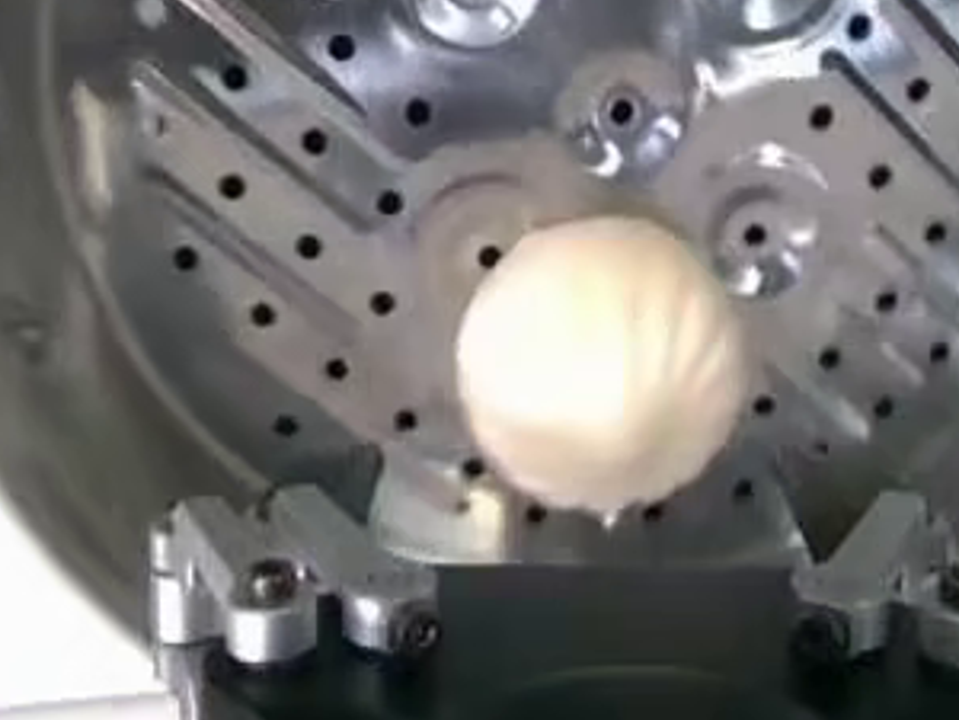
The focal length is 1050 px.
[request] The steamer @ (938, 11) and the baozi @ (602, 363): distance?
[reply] 126 millimeters
